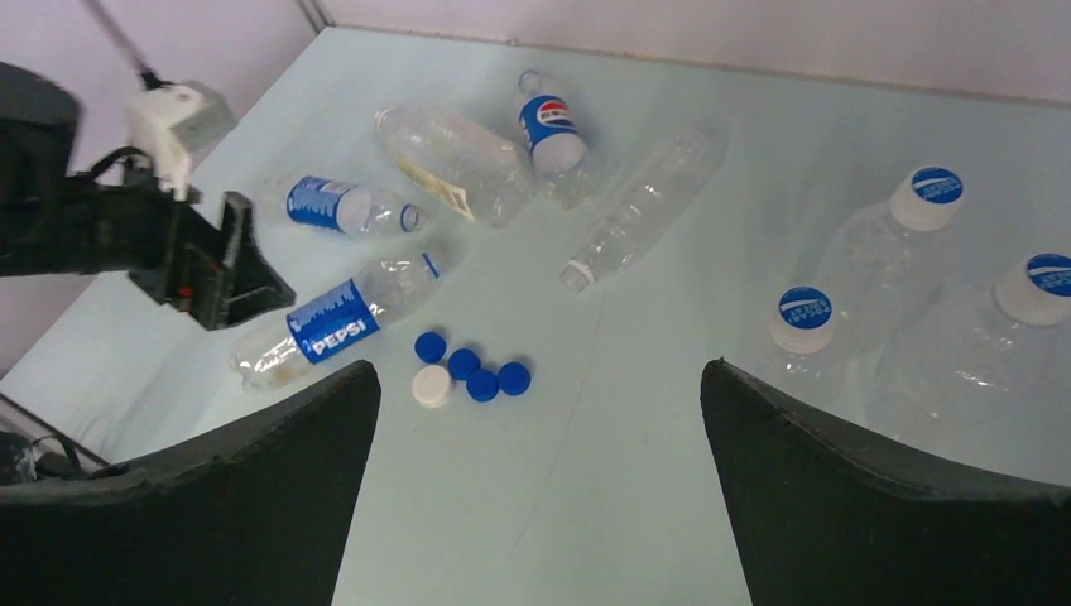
<question>Set the gripper width for the bottle located at 462,163: how wide is it, in mm?</question>
<answer>Approximately 93 mm</answer>
<question>From the camera's point of view, which is nearer: the white cap located at 927,196 or the blue cap located at 430,346?</question>
<answer>The white cap</answer>
